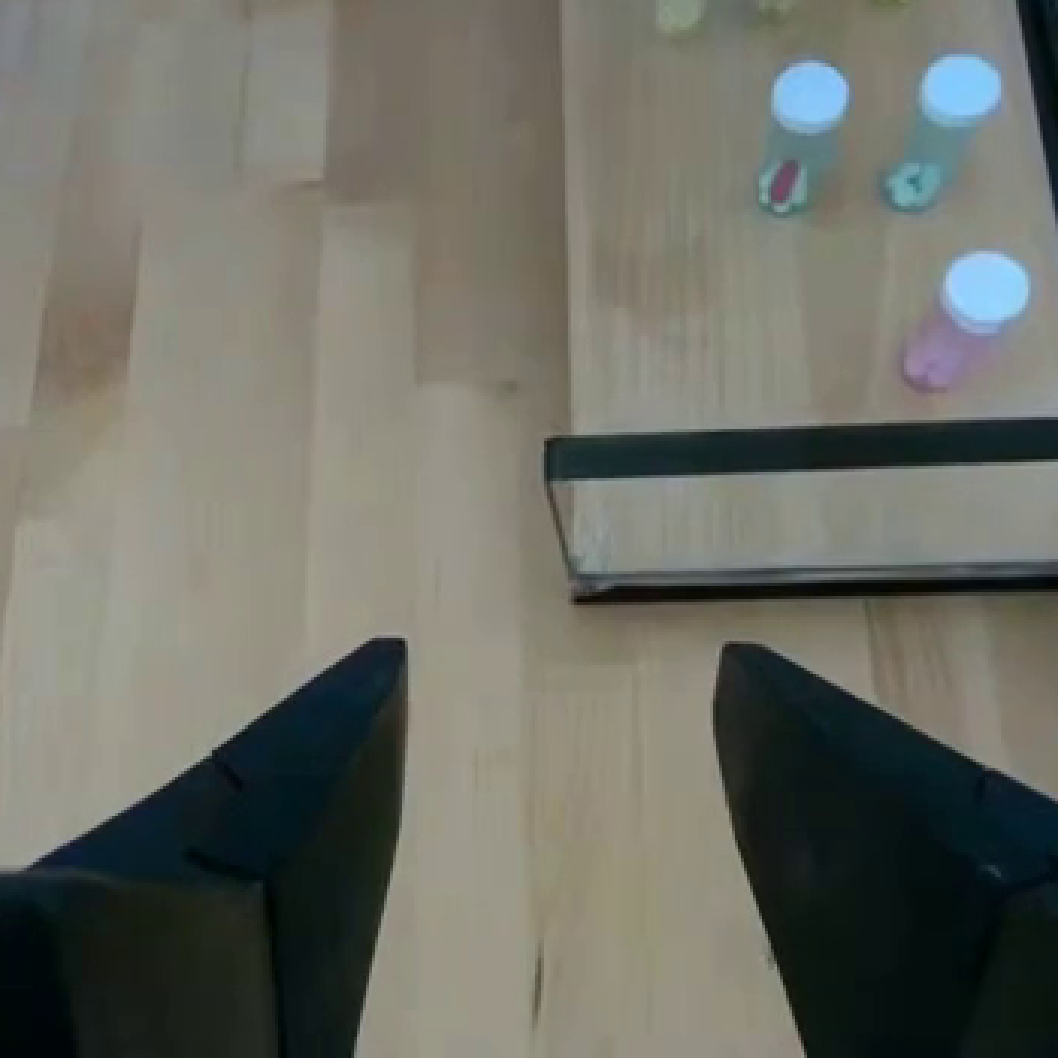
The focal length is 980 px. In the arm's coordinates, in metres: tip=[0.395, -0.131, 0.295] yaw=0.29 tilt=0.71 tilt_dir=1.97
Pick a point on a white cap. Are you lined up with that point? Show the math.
White cap: at (808, 89)
Where the gripper would land, going straight down: (577, 832)
Gap right in the image ≈ 0.092 m
Gap up in the image ≈ 0.248 m
Image right, in the arm's axes = (cos(yaw), sin(yaw)) = (cos(0.29), sin(0.29)) = (0.958, 0.286)
Image up, in the arm's axes = (-sin(yaw), cos(yaw)) = (-0.286, 0.958)
Move = gap right · image right + gap up · image up = 0.092 · (0.958, 0.286) + 0.248 · (-0.286, 0.958) = (0.017, 0.264) m
New position = tip + move = (0.395, -0.131) + (0.017, 0.264) = (0.412, 0.133) m
Distance to move = √(0.017² + 0.264²) = 0.265 m
Lined up (within 0.02 m)? 0.265 ≥ 0.02, so no
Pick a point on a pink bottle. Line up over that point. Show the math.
Pink bottle: at (989, 288)
Where the gripper would land, going straight down: (577, 832)
Gap right in the image ≈ 0.142 m
Gap up in the image ≈ 0.164 m
Image right, in the arm's axes = (cos(yaw), sin(yaw)) = (cos(0.29), sin(0.29)) = (0.958, 0.286)
Image up, in the arm's axes = (-sin(yaw), cos(yaw)) = (-0.286, 0.958)
Move = gap right · image right + gap up · image up = 0.142 · (0.958, 0.286) + 0.164 · (-0.286, 0.958) = (0.089, 0.198) m
New position = tip + move = (0.395, -0.131) + (0.089, 0.198) = (0.484, 0.067) m
Distance to move = √(0.089² + 0.198²) = 0.217 m
Lined up already (within 0.02 m)? 0.217 ≥ 0.02, so no
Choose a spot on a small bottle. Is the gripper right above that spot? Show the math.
Small bottle: at (962, 80)
Where the gripper would land, going straight down: (577, 832)
Gap right in the image ≈ 0.144 m
Gap up in the image ≈ 0.246 m
Image right, in the arm's axes = (cos(yaw), sin(yaw)) = (cos(0.29), sin(0.29)) = (0.958, 0.286)
Image up, in the arm's axes = (-sin(yaw), cos(yaw)) = (-0.286, 0.958)
Move = gap right · image right + gap up · image up = 0.144 · (0.958, 0.286) + 0.246 · (-0.286, 0.958) = (0.068, 0.277) m
New position = tip + move = (0.395, -0.131) + (0.068, 0.277) = (0.463, 0.146) m
Distance to move = √(0.068² + 0.277²) = 0.285 m
Lined up (within 0.02 m)? 0.285 ≥ 0.02, so no
